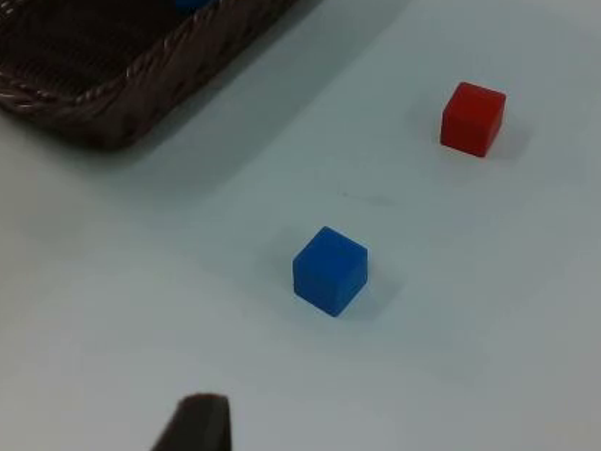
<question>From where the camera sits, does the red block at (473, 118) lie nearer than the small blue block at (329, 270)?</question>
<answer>no</answer>
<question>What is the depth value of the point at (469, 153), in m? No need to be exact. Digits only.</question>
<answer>0.54</answer>
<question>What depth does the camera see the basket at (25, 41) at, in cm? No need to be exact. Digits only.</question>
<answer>60</answer>
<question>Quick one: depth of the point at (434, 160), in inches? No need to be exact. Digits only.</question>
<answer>21</answer>
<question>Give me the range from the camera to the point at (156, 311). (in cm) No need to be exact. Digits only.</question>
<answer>47</answer>
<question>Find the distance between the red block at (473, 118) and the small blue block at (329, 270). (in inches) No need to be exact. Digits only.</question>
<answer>6</answer>
